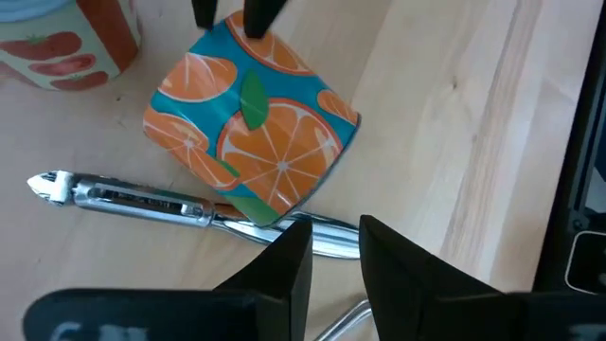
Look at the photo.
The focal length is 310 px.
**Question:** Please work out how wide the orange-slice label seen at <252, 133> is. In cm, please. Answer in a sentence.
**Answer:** The orange-slice label seen at <252, 133> measures 6 cm across.

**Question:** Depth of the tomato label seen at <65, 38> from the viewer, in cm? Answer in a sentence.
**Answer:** Looking through the camera, the tomato label seen at <65, 38> is about 10 cm away.

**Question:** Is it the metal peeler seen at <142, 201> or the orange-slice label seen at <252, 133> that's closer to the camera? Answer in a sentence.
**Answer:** The nearer to the camera, of the metal peeler seen at <142, 201> and the orange-slice label seen at <252, 133>, is the orange-slice label.

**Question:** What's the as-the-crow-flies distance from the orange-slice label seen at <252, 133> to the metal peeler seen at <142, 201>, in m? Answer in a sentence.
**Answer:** distance from the orange-slice label seen at <252, 133> to the metal peeler seen at <142, 201> is roughly 0.06 m

